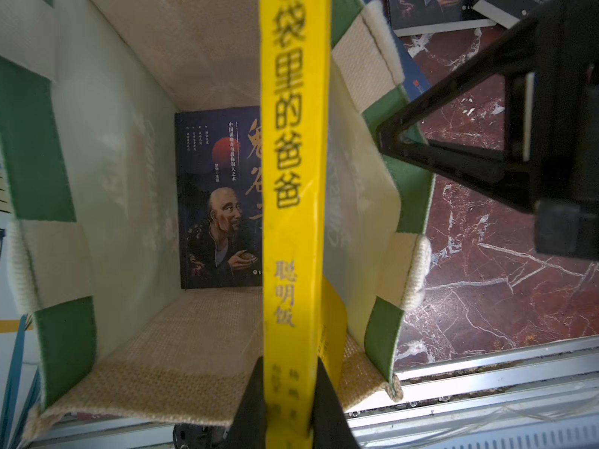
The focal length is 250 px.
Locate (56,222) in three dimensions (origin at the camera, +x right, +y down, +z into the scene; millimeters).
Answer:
(-144, -1, 142)

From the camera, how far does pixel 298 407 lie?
0.068 metres

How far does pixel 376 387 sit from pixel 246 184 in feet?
0.771

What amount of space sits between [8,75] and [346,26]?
0.567ft

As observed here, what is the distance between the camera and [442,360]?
35.7 centimetres

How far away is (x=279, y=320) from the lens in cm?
6.6

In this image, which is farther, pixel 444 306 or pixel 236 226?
pixel 444 306

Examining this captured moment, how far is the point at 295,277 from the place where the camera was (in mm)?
63

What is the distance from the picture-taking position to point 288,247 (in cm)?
6.2

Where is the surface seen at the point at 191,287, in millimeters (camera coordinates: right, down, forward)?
(-133, 73, 302)

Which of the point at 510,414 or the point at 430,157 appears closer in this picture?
the point at 430,157

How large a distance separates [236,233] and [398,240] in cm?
20.5

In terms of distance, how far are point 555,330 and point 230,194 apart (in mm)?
469

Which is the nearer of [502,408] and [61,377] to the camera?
[61,377]

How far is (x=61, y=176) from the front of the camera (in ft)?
0.477

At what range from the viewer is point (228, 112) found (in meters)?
0.305

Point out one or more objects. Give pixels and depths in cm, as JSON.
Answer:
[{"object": "dark portrait book", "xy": [219, 201], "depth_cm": 30.5}, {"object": "yellow cartoon book", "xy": [294, 194], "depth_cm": 5.9}]

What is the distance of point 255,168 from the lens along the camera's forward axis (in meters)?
0.307
